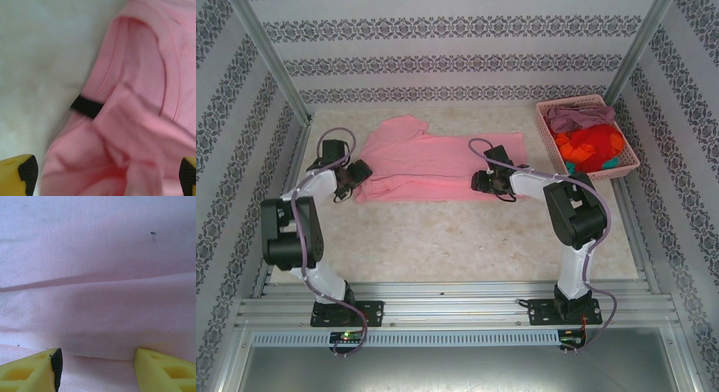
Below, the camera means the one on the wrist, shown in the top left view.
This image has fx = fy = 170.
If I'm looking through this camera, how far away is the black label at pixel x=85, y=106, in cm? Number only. 14.5
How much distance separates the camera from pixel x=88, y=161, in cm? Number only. 14.6
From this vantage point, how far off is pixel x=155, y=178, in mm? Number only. 153
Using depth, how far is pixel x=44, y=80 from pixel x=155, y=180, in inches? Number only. 5.1
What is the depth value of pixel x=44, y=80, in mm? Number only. 136
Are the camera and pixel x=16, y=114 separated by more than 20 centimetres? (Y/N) N
